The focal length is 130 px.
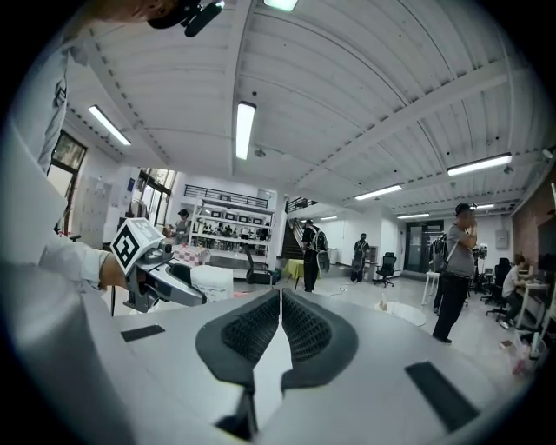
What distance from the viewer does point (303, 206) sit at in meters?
5.951

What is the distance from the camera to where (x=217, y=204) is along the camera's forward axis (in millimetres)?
3210

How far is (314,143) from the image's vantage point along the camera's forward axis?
2200mm

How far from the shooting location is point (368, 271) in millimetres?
4215

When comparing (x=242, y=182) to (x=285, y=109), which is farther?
(x=242, y=182)

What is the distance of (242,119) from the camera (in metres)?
1.372

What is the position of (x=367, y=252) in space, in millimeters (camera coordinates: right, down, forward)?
(3349, 1072, 4572)

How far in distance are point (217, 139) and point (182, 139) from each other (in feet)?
2.852

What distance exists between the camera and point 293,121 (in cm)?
174.9

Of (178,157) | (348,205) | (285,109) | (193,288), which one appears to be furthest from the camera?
(348,205)

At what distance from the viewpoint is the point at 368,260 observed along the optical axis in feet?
14.702

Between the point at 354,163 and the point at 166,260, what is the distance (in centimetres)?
327.0

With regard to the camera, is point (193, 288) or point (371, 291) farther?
point (371, 291)

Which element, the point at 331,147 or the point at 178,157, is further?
the point at 178,157

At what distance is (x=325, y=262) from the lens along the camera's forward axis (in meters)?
2.653

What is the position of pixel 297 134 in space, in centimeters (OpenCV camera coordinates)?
(27.0, -157.2, 201.8)

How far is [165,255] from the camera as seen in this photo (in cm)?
19.7

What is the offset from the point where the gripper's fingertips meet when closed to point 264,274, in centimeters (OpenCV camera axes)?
(-30.3, 82.6, 215.7)

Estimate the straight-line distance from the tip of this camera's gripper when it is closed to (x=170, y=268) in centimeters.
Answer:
21.3

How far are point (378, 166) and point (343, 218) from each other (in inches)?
143.57

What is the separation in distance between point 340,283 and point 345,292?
75.2cm

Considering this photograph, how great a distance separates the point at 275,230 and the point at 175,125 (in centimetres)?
353.2

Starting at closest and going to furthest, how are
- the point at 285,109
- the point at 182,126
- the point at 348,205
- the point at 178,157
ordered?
the point at 285,109 < the point at 182,126 < the point at 178,157 < the point at 348,205

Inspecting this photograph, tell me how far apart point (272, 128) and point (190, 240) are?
2.859 meters

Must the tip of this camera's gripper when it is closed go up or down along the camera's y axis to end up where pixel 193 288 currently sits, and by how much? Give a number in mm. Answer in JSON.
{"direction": "down", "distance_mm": 46}

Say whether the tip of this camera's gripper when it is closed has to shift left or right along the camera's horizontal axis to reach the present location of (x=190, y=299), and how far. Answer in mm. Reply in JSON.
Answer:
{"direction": "left", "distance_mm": 129}

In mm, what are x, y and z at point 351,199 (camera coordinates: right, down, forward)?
(2533, -932, 4453)
